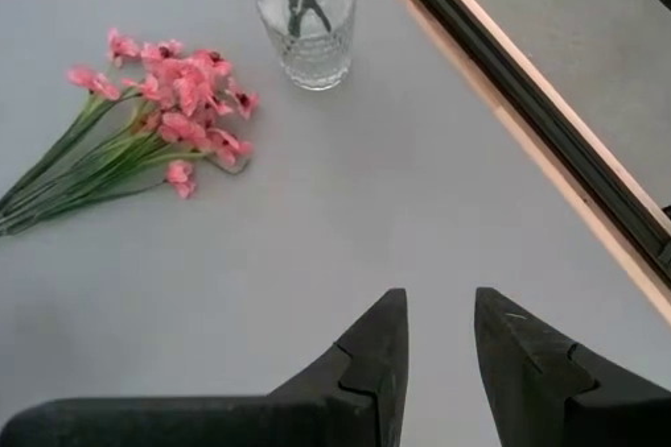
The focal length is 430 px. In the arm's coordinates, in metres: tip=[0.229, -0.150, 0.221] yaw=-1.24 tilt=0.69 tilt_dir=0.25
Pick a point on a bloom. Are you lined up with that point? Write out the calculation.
Bloom: pixel (181, 169)
Spot straight below the gripper: (392, 355)
Offset right in the picture: about -0.168 m
Offset up in the picture: about 0.137 m
Picture right, in the arm's axes = (cos(yaw), sin(yaw)) = (cos(-1.24), sin(-1.24)) = (0.325, -0.946)
Picture up, in the arm's axes = (-sin(yaw), cos(yaw)) = (0.946, 0.325)
Move = offset right * picture right + offset up * picture up = -0.168 * (0.325, -0.946) + 0.137 * (0.946, 0.325) = (0.075, 0.203) m
New position = tip + move = (0.229, -0.150) + (0.075, 0.203) = (0.304, 0.053) m
Length of the move = sqrt(0.075^2 + 0.203^2) = 0.216 m
Lined up (within 0.02 m)? 0.216 >= 0.02, so no
